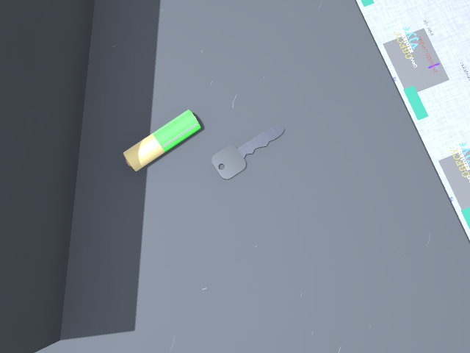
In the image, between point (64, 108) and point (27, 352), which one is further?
point (64, 108)

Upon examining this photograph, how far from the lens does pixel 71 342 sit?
286 mm

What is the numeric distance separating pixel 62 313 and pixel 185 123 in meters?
0.14

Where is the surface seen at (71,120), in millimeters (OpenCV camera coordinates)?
(-101, -35, 289)

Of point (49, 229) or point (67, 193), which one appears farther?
point (67, 193)

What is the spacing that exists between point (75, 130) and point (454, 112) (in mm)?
1165

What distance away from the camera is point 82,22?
0.30 metres

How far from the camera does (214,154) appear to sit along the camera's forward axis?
30.1 cm

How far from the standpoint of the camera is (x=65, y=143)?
11.07 inches

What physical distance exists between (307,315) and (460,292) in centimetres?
9.5

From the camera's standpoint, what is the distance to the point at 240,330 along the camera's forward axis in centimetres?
28.6

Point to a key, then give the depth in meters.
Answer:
(238,155), 0.301 meters

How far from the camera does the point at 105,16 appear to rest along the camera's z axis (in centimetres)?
32.0

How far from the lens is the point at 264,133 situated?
0.30 meters

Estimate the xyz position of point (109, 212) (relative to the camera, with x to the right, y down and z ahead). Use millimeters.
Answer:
(-80, 23, 298)

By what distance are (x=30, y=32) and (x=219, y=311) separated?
0.614 ft

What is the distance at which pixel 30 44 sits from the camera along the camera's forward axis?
23.0 centimetres

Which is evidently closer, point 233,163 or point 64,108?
point 64,108
